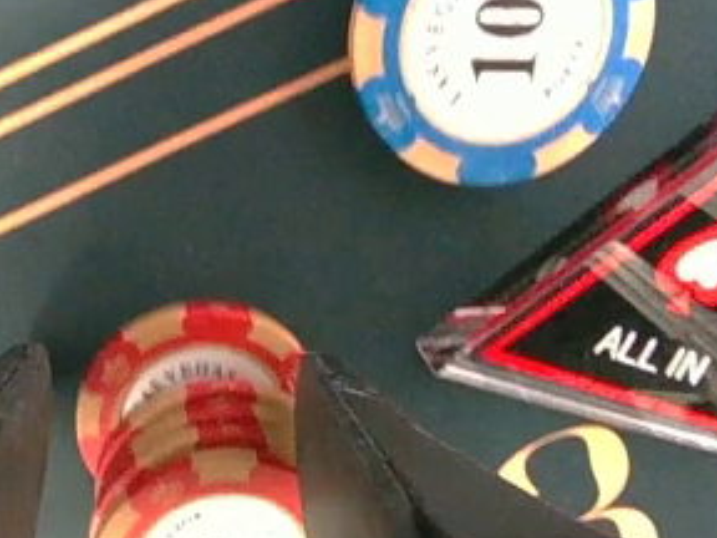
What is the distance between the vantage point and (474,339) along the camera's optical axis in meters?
0.159

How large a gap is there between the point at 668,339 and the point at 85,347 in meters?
0.093

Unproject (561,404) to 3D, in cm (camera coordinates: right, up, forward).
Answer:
(3.2, -2.2, 16.7)

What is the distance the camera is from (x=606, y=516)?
190 millimetres

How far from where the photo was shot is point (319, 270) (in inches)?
6.03

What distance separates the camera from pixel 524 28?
0.422 ft

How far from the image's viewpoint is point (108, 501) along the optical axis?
0.141m

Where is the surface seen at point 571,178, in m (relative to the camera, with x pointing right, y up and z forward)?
(0.032, 0.014, 0.158)

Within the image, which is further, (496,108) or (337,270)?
(337,270)

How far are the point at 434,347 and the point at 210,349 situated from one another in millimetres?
37

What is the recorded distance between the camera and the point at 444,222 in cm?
15.6

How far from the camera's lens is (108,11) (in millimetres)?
129

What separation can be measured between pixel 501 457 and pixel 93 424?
7.2 centimetres

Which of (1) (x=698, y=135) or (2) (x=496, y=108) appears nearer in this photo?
(2) (x=496, y=108)

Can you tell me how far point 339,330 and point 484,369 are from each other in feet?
0.077

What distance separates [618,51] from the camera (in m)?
0.133

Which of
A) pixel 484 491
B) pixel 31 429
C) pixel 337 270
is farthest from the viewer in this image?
pixel 337 270

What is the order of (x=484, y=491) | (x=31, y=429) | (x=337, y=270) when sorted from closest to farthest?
(x=484, y=491), (x=31, y=429), (x=337, y=270)

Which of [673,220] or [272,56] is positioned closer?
[272,56]

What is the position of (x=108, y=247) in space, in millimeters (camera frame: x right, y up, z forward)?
(-37, 3, 142)

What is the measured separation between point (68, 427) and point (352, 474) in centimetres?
6.6

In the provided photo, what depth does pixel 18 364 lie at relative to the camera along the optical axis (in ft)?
0.424
